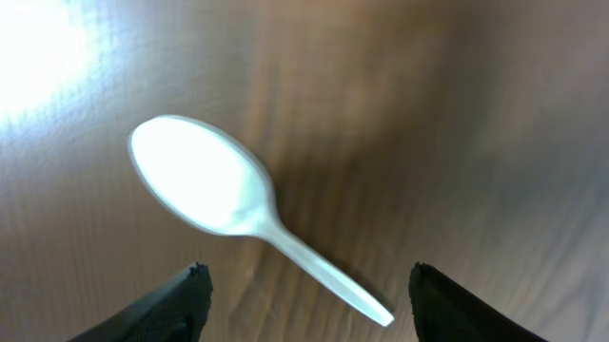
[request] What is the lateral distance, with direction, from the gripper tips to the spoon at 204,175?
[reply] Left by 4.2cm
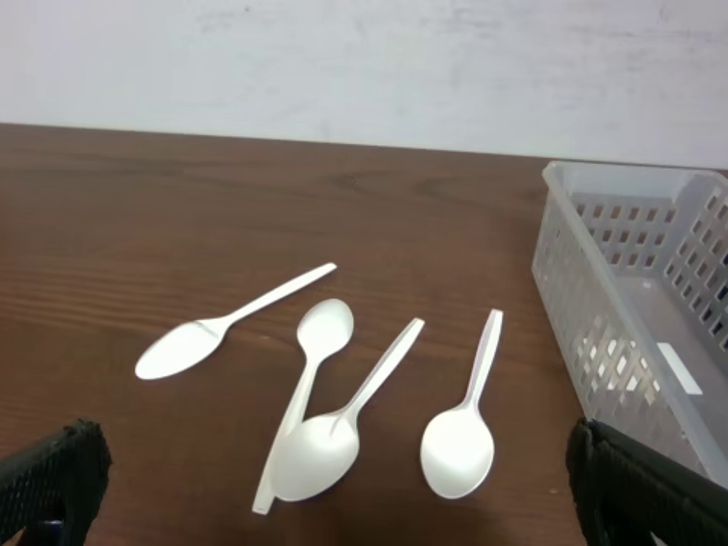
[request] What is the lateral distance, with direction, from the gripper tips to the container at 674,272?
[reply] Right by 25.8cm
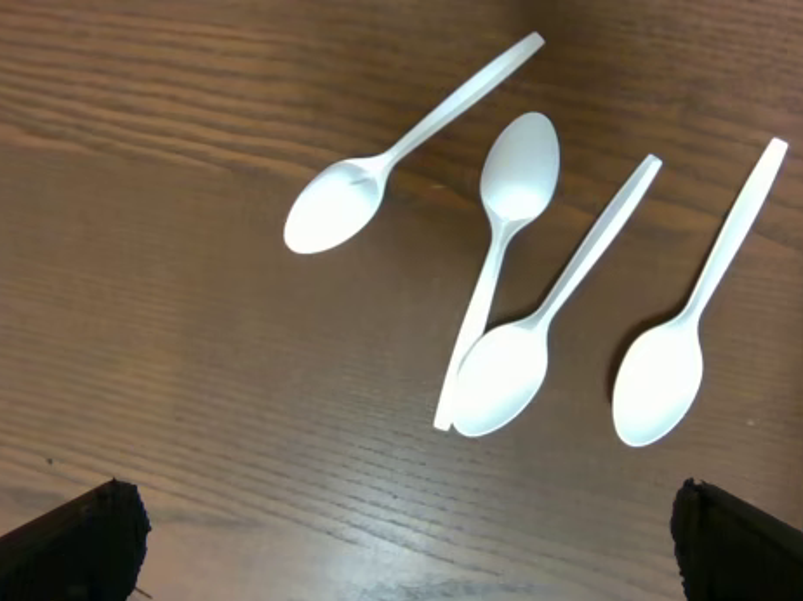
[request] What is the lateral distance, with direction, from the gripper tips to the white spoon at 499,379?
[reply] Right by 4.8cm
